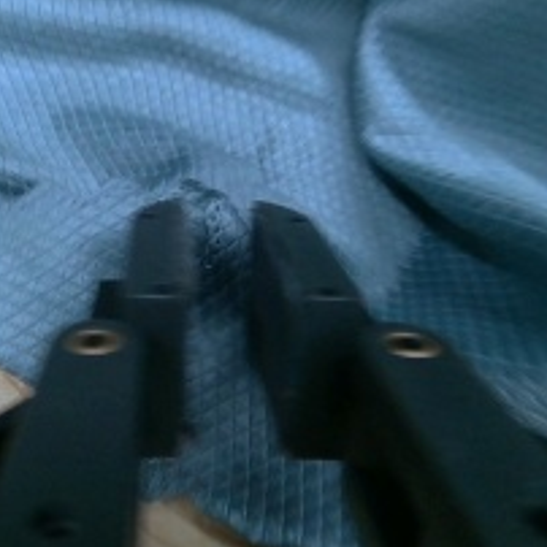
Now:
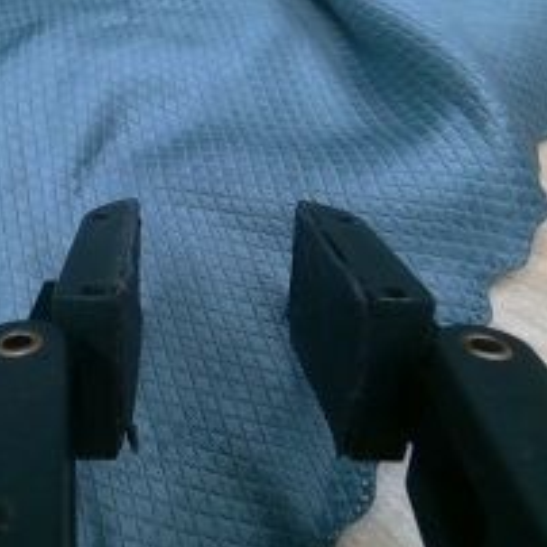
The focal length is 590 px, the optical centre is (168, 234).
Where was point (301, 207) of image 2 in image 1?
on the gripper
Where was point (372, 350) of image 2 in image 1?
on the gripper
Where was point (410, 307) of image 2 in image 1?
on the gripper
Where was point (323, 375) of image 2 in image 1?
on the gripper
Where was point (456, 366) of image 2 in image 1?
on the gripper
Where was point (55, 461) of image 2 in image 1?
on the gripper
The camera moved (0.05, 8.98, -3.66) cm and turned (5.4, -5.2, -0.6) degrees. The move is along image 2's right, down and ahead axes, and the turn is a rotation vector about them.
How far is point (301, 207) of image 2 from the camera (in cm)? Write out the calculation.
Match in image 1: it moves with the camera, so can't triangulate
Depth ≈ 9.6 cm
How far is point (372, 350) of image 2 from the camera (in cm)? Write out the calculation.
Match in image 1: it moves with the camera, so can't triangulate
Depth ≈ 7.1 cm
